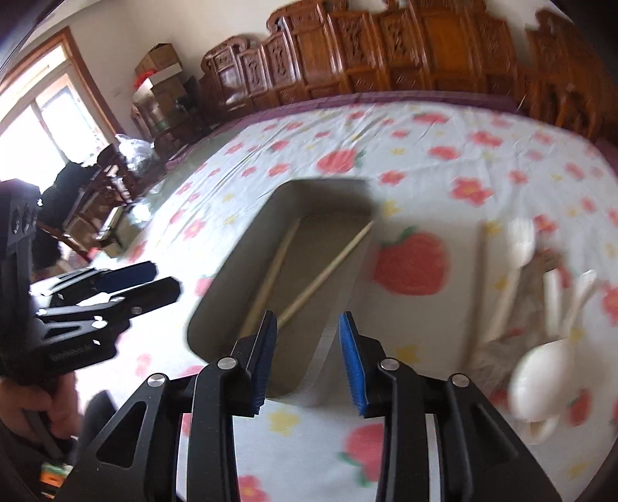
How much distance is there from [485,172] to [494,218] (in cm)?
9.6

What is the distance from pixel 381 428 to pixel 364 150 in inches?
15.19

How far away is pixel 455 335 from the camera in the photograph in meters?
0.15

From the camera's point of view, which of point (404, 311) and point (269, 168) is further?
point (269, 168)

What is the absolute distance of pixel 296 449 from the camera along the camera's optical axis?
0.14 m

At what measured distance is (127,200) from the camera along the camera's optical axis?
3.974ft

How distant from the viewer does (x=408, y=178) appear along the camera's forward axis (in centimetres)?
28.4

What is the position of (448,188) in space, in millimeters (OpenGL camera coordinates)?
(176, 90, -251)

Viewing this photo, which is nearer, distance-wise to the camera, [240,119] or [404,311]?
[404,311]

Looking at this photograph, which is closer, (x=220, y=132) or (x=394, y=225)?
(x=394, y=225)

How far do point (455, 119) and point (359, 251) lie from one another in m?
0.40

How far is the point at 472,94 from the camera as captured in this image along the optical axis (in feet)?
2.21

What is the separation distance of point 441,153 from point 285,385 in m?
0.37

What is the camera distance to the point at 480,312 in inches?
6.14

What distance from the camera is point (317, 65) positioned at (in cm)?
98.2

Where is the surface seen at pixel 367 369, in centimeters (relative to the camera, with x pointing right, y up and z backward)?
(2.1, -3.8, -7.6)

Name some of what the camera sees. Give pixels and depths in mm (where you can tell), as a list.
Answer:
- white fork [521,246]
- dark chopstick [475,294]: 167 mm
- grey metal tray [228,270]: 213 mm

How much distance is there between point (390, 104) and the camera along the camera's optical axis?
481 mm
